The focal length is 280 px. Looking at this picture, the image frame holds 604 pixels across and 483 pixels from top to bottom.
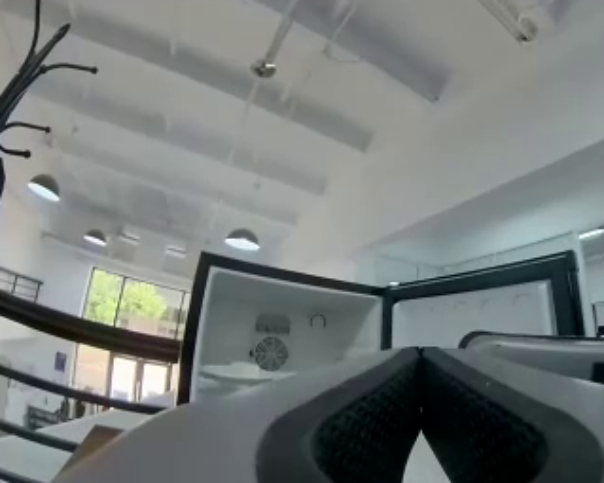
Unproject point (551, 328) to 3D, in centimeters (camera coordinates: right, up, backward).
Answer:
(42.8, -17.6, -37.3)

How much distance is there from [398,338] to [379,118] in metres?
3.968

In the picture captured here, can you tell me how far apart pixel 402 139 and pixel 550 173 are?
237.2 cm

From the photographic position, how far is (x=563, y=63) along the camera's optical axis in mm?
1601

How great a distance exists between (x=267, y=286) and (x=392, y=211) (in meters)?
3.414

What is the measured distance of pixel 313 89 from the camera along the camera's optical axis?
3816mm

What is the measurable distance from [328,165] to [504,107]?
3462mm

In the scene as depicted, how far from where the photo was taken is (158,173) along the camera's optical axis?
19.471ft

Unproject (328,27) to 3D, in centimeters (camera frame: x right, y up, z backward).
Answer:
(12.5, 240.2, -280.7)

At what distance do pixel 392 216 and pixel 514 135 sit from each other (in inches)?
79.40

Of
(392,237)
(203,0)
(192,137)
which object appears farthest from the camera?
(192,137)

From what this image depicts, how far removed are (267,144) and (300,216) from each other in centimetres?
209.6

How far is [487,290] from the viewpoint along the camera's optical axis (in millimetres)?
531

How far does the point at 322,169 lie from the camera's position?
5501mm

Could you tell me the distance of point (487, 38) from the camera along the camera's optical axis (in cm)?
224.8

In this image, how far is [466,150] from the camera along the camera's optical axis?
272.7cm

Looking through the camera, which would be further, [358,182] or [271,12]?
[358,182]

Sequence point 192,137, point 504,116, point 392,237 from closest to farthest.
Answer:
point 504,116
point 392,237
point 192,137

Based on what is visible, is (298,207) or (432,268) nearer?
(432,268)

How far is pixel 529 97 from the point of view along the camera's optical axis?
1.976 meters

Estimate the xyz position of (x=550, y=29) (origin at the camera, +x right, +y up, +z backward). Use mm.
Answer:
(2364, 2274, -1713)

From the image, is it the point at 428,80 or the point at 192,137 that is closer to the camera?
the point at 428,80

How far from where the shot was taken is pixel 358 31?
9.102 feet
